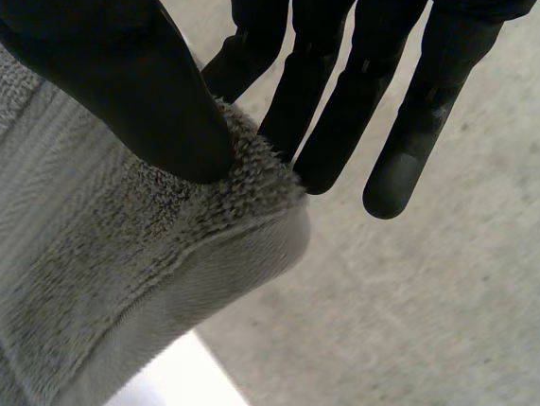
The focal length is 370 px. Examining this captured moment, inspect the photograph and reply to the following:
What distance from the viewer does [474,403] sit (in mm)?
620

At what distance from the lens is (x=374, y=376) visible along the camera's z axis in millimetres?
649

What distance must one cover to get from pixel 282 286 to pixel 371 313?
6.36 inches

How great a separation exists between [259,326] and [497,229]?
0.437m

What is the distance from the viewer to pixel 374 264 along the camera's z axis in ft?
2.095

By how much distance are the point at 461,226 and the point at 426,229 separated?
2.20 inches

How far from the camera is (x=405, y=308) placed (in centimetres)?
63.2

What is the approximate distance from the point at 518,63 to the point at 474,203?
22.6 centimetres

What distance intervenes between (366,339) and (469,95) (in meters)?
0.441

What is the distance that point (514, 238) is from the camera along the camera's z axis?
591 mm

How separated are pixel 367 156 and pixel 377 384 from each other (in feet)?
1.310

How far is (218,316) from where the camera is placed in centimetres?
70.2

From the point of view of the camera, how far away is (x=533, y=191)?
585mm

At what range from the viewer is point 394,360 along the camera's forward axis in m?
0.641

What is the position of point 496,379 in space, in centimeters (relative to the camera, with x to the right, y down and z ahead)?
(37.5, 29.3, 61.0)

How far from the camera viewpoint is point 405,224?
0.625m

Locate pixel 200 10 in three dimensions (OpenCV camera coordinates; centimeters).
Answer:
(-12.7, -35.3, 68.3)

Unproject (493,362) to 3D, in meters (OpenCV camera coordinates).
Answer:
(0.369, 0.264, 0.609)
